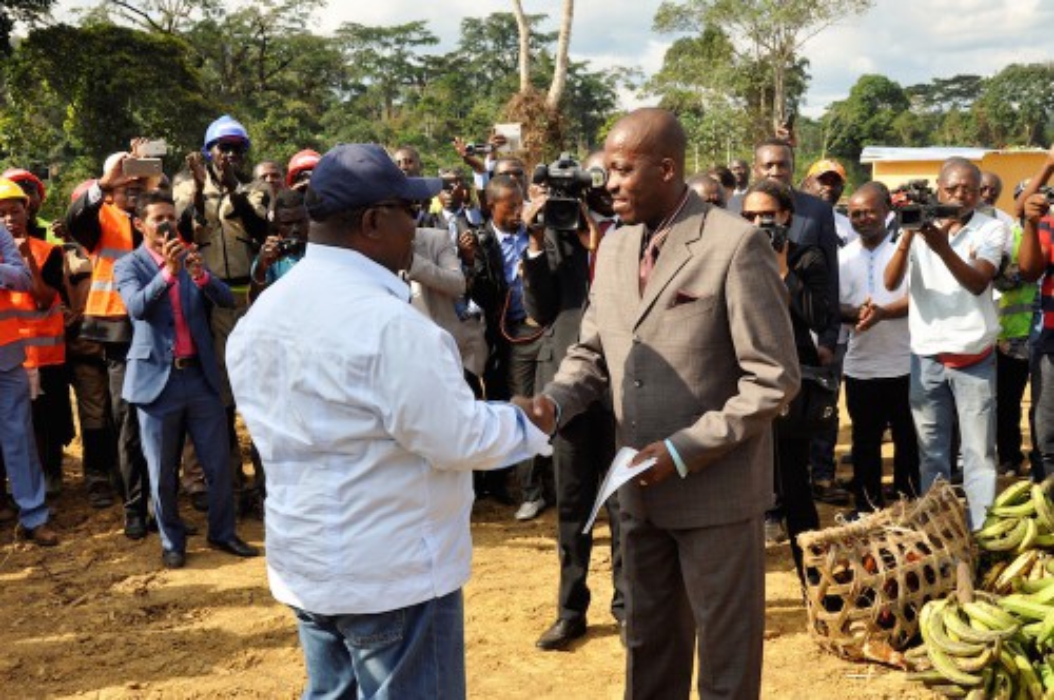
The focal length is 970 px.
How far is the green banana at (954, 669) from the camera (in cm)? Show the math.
Endpoints: (927, 646), (977, 684)
True size ≈ 22.9 cm
Size in pixels = √((977 − 927)² + (684 − 646)²) = 63 px
Distance from the camera = focal length × true size / size in pixels = 970 × 22.9 / 63 = 352.6 cm
